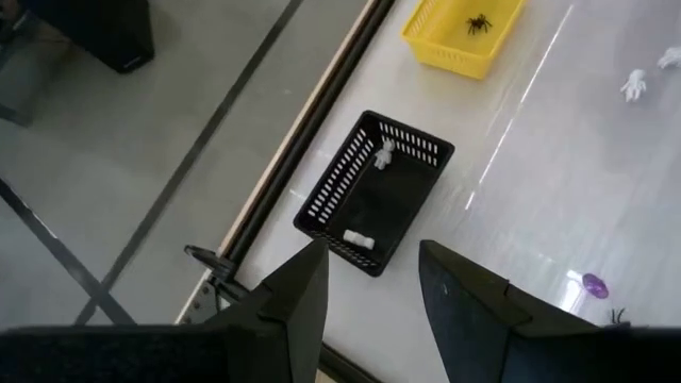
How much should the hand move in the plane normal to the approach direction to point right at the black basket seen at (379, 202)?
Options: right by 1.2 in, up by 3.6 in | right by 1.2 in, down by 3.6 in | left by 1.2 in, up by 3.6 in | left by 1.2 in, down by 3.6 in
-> right by 1.2 in, down by 3.6 in
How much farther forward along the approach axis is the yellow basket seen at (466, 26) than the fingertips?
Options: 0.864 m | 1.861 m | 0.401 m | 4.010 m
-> 0.401 m
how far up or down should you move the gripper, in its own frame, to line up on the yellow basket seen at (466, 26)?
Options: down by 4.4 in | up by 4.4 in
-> up by 4.4 in
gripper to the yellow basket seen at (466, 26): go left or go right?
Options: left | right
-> right
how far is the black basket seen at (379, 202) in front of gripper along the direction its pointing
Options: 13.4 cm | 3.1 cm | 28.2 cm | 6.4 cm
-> 28.2 cm
